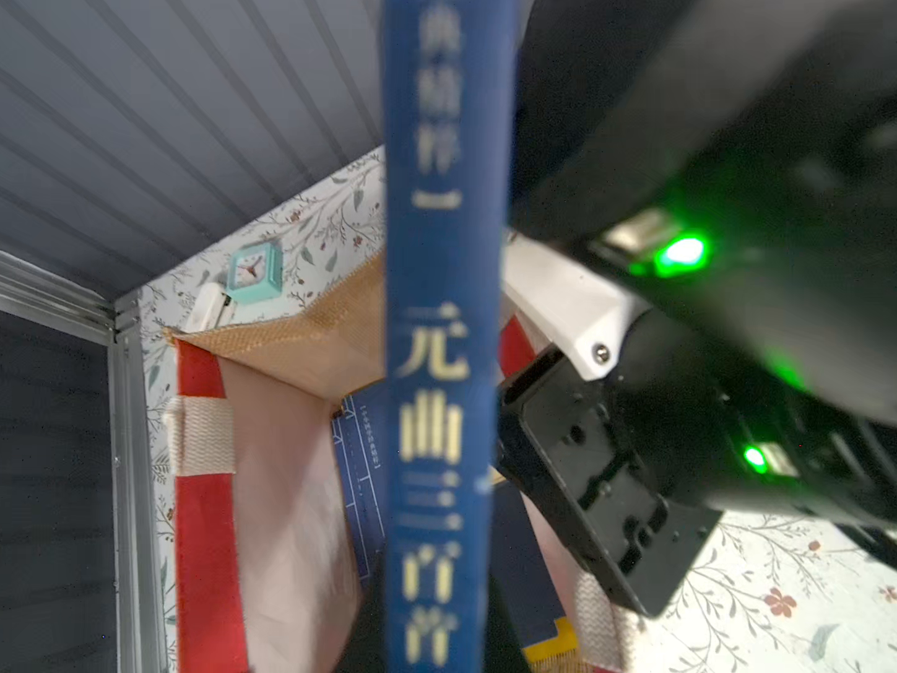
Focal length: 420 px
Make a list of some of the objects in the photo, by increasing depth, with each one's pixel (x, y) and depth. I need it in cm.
white plastic object: [211, 298], 51.5 cm
teal alarm clock: [254, 273], 52.6 cm

